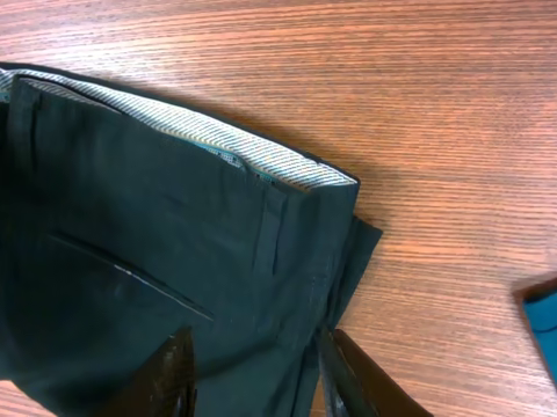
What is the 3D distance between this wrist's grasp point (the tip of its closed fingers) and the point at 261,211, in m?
0.152

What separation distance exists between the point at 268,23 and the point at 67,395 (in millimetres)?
329

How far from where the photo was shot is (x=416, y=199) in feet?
0.755

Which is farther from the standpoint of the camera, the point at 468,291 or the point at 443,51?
the point at 468,291

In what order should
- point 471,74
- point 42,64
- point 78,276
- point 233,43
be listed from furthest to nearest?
point 78,276
point 42,64
point 233,43
point 471,74

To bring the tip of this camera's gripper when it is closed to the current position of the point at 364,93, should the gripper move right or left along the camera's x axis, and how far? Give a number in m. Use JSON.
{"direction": "right", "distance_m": 0.054}

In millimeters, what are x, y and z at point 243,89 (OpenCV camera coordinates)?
(-23, -75, 237)

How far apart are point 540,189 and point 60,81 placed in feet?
1.021

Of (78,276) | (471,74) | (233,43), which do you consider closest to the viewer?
(471,74)

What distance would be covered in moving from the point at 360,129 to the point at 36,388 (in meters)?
0.332

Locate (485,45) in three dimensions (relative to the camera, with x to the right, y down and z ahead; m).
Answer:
(0.113, -0.089, 0.207)

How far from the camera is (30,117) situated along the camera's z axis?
0.864 feet

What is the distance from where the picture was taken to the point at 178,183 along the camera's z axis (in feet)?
0.825

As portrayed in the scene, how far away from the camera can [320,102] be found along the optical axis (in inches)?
9.04

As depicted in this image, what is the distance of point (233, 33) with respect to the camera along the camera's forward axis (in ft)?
0.758

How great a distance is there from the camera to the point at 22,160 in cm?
27.3

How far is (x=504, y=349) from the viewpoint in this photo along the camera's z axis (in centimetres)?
23.7

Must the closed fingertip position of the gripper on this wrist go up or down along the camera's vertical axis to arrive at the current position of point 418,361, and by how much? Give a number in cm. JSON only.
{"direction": "down", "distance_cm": 6.6}

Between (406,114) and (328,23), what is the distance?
2.74 inches

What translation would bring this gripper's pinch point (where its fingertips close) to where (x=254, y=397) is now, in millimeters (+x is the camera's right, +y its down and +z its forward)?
(-14, 101, 174)

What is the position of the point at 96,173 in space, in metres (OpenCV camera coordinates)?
(-0.130, -0.025, 0.264)

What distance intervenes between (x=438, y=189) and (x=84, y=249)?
0.254 m

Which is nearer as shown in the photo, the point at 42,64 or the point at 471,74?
the point at 471,74

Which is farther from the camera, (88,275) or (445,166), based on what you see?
(88,275)

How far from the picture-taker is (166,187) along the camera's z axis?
0.834 feet

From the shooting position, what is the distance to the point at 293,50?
227 millimetres
